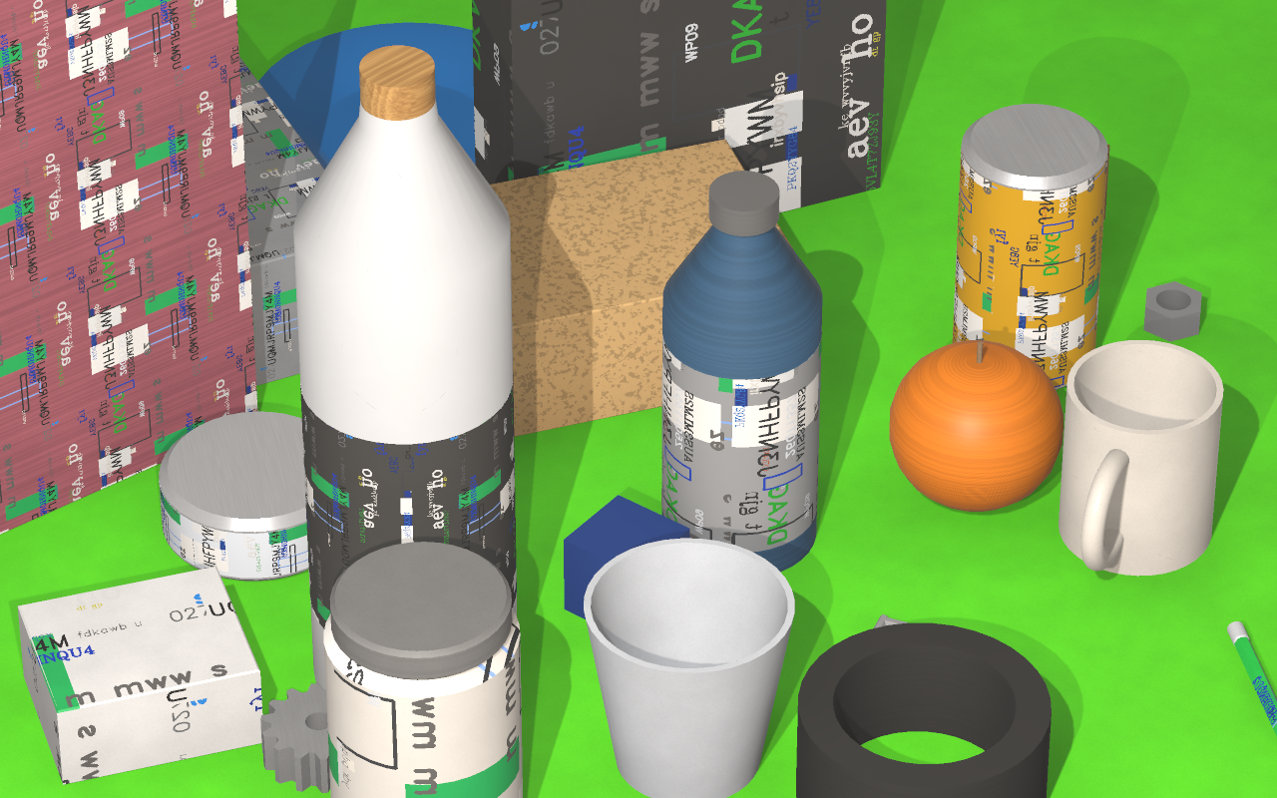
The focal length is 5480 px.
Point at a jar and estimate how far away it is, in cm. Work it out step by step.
Location: (423, 677)
Endpoints: (325, 672), (519, 669)
Apparent size = √((519 − 325)² + (672 − 669)²) = 194 px
Actual size ≈ 7.8 cm
Distance = focal length × actual size / apparent size = 5480 × 7.8 / 194 = 220.3 cm
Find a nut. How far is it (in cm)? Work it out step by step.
Location: (1172, 311)
Endpoints: (1146, 309), (1199, 313)
Apparent size = √((1199 − 1146)² + (313 − 309)²) = 53 px
Actual size ≈ 2.5 cm
Distance = focal length × actual size / apparent size = 5480 × 2.5 / 53 = 258.5 cm
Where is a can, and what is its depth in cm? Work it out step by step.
Location: (1031, 234)
Endpoints: (1021, 352), (1037, 104)
Apparent size = √((1037 − 1021)² + (352 − 104)²) = 249 px
Actual size ≈ 11.3 cm
Distance = focal length × actual size / apparent size = 5480 × 11.3 / 249 = 248.7 cm
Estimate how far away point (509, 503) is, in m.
2.291
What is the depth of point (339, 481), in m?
2.257
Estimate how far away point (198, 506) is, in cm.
239.3
